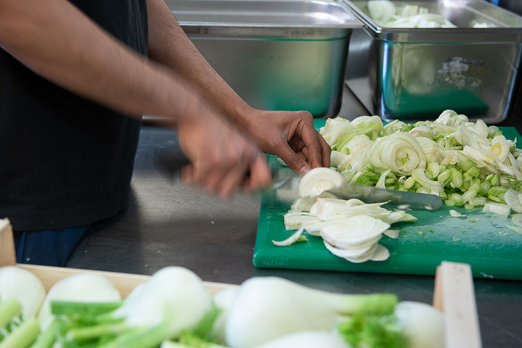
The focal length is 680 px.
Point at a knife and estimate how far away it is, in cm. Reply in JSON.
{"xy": [352, 191], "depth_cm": 84.2}
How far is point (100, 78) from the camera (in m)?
0.629
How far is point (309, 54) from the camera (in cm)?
110.5
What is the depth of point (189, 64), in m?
0.907
